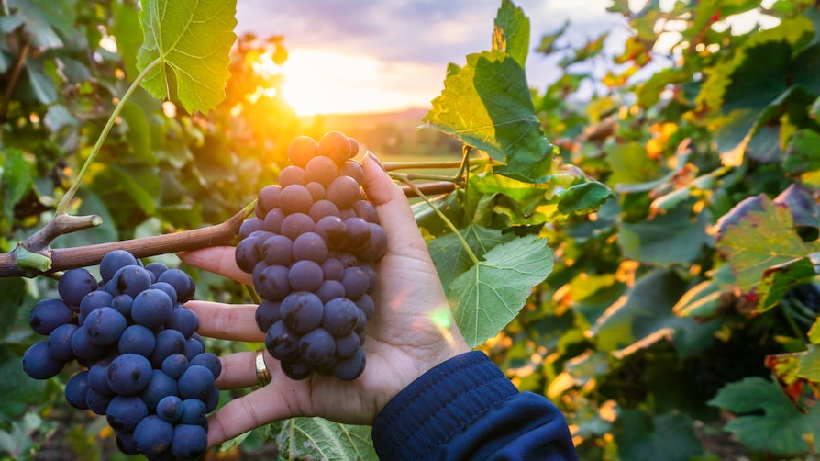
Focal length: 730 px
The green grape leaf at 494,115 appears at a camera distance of 369 mm.
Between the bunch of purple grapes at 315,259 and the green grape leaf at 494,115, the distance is 130 mm.
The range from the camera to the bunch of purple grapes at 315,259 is 298 mm.
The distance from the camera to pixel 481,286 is 346 mm.
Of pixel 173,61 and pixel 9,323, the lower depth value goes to pixel 173,61.
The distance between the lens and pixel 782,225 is 411 mm.
